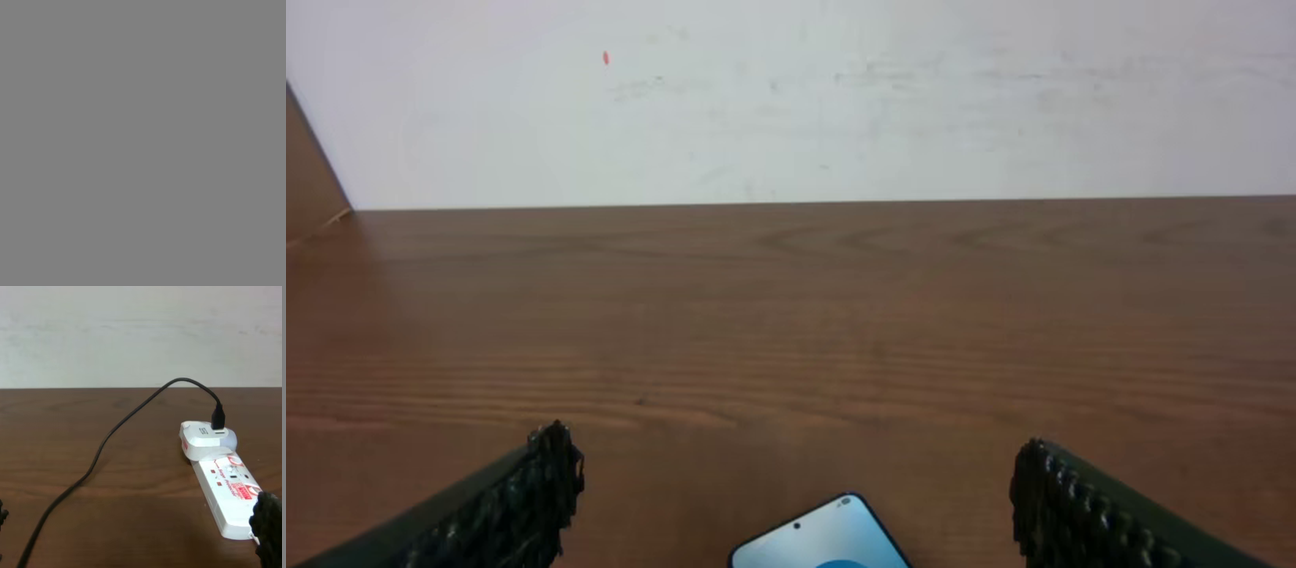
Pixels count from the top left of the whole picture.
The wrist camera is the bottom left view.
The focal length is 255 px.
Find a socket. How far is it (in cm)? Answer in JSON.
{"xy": [227, 487], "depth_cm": 29.7}
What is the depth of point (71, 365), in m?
0.590
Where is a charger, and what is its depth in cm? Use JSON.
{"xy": [217, 418], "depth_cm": 34.3}
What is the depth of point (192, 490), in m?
0.327
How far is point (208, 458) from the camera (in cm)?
34.1
